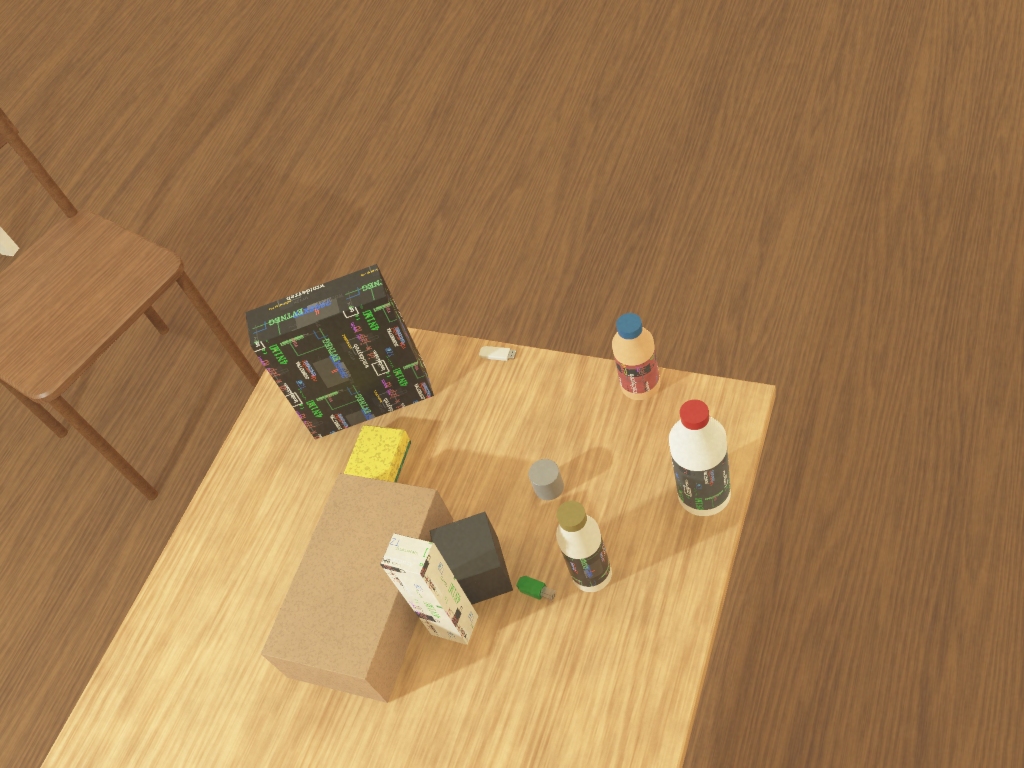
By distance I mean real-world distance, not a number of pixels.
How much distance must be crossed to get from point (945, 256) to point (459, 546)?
171.6 cm

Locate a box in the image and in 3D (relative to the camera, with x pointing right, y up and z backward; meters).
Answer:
(474, 557), at (-0.042, -0.194, -1.132)

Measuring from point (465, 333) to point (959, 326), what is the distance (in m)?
1.158

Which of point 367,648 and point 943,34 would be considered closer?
point 367,648

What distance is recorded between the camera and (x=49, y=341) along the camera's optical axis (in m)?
2.194

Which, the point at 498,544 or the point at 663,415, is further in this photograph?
the point at 663,415

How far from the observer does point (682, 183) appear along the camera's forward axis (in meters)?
2.707

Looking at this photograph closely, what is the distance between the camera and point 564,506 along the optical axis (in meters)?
1.055

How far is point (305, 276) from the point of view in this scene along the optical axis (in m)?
2.808

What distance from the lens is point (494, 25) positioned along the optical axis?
3.297m

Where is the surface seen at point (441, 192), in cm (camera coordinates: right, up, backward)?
(-20.1, 54.6, -288.8)

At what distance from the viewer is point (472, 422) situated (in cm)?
132.3

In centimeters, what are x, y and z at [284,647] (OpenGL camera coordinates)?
(-24.8, -28.8, -110.7)

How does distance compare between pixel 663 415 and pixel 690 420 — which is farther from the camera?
pixel 663 415

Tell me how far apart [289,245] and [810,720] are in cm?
187.2

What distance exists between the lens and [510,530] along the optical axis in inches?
48.00

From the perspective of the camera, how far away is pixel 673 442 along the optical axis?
1091 millimetres

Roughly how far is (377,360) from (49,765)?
1.983 feet
